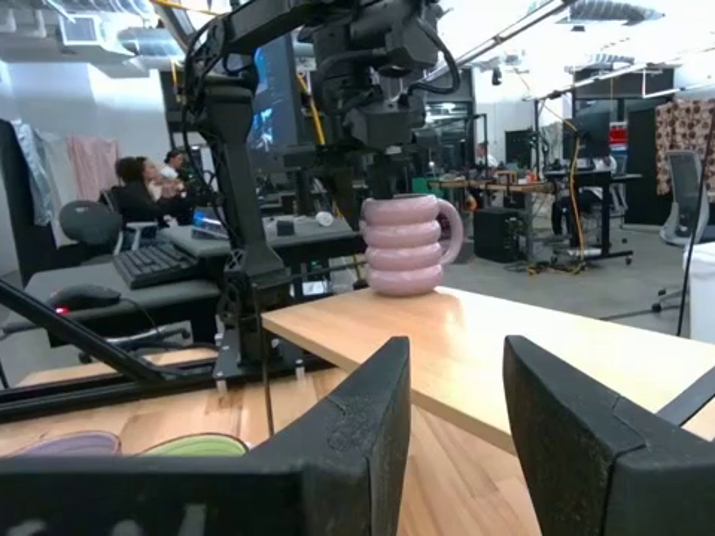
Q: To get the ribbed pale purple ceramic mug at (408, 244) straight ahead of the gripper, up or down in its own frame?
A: It's down in the gripper's frame.
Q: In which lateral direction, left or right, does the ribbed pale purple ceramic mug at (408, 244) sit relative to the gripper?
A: Should be left.
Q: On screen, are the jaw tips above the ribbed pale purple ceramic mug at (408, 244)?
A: No.
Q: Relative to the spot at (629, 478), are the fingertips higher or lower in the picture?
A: The fingertips are higher in the picture.
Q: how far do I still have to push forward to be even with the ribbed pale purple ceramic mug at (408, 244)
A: Around 15.7 in forward.
